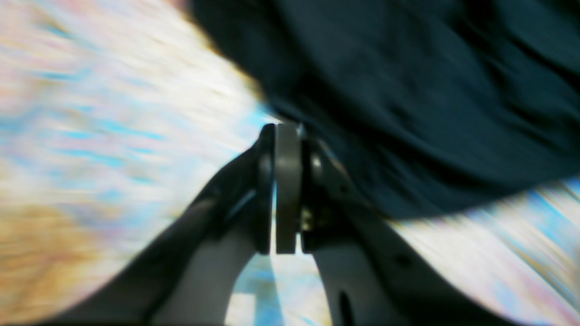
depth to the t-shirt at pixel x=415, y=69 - 9.3 in
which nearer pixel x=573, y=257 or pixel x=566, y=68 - pixel x=573, y=257
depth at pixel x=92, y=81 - 7.5 in
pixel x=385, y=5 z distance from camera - 9.9 in
